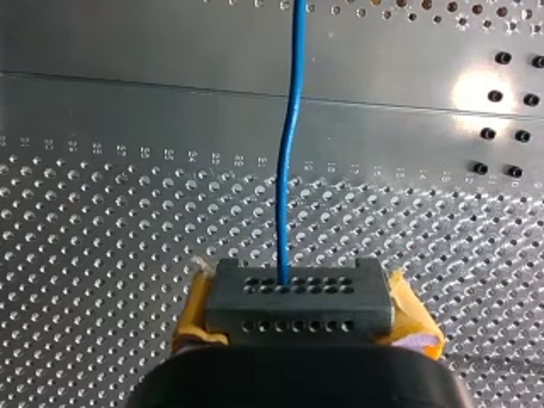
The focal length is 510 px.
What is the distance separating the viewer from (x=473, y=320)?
0.479 m

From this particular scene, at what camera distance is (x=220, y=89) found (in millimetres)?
425

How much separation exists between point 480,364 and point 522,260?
11.2cm

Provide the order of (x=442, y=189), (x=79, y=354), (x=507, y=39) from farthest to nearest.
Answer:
(x=79, y=354) > (x=442, y=189) > (x=507, y=39)

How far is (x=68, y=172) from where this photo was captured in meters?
0.448

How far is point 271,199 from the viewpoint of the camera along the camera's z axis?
45.1cm

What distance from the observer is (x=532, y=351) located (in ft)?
1.589

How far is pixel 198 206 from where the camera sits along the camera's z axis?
453 mm

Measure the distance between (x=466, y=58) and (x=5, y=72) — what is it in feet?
1.224

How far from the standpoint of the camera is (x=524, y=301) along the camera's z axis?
1.542ft

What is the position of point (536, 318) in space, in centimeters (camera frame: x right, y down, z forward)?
(25.0, 10.8, 47.5)

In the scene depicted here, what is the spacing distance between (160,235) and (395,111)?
0.231m

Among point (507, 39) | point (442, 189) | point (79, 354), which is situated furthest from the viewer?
point (79, 354)

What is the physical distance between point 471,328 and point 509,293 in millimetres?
48

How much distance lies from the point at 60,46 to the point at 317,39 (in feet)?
0.671

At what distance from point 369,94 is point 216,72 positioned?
0.126 m

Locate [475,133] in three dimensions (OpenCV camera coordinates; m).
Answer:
(0.171, -0.059, 0.428)

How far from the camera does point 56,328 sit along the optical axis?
490 mm

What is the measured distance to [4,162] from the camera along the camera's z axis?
44.7cm

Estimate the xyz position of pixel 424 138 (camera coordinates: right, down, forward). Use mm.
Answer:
(129, -55, 431)

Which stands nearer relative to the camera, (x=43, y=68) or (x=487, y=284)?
(x=43, y=68)

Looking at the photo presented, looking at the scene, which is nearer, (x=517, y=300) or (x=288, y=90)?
(x=288, y=90)

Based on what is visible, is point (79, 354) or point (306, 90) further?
point (79, 354)
